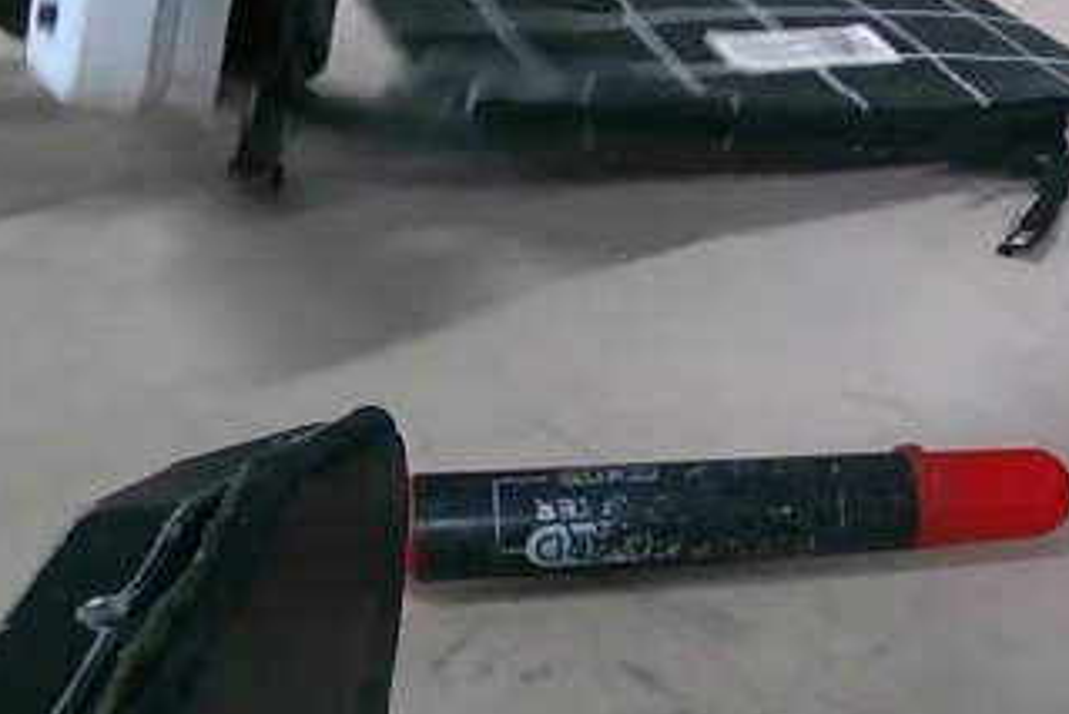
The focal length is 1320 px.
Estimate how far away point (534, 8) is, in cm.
37.0
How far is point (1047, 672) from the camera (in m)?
0.22
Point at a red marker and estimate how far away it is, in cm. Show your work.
Pixel: (745, 511)
Edge pixels: (740, 460), (746, 560)
Span in the image = √((746 - 740)² + (560 - 460)²) = 100 px
Actual span ≈ 1.8 cm
Depth = focal length · actual span / span in the image = 1320 · 1.8 / 100 = 23.8 cm
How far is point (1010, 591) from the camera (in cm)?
23.7
